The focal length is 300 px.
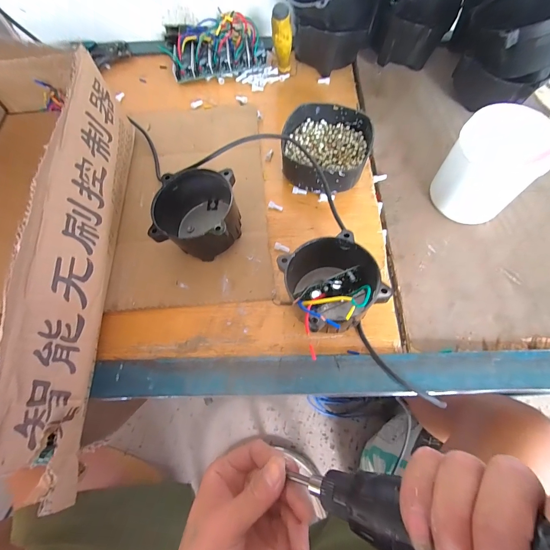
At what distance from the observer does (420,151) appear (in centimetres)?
45.2

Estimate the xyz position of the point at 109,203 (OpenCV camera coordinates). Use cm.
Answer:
(-19.7, -8.5, 35.7)

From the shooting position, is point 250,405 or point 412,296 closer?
point 412,296

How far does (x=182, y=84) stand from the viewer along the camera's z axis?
541 mm

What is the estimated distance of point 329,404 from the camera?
101.8cm

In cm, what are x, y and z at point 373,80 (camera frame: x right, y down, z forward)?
(17.4, -34.1, 52.7)

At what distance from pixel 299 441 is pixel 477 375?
80.5cm

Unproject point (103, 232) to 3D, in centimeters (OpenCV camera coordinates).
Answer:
(-19.3, -4.8, 33.9)

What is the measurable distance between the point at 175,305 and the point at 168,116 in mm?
337

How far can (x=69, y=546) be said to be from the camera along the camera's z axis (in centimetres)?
40.4

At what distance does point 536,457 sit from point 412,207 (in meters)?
0.365

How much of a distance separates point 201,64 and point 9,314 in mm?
501

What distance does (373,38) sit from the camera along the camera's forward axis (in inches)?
20.03

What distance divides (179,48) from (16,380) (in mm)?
582

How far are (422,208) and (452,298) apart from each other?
131mm

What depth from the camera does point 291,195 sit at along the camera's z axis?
1.406ft

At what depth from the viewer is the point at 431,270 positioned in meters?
0.381

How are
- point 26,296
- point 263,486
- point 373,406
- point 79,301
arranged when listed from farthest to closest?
point 373,406, point 79,301, point 26,296, point 263,486

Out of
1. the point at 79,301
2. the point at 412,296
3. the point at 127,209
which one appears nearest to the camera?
the point at 79,301

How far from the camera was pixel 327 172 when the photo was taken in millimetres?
381

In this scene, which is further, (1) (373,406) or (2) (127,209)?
(1) (373,406)

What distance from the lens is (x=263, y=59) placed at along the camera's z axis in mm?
536

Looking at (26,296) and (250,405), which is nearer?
(26,296)
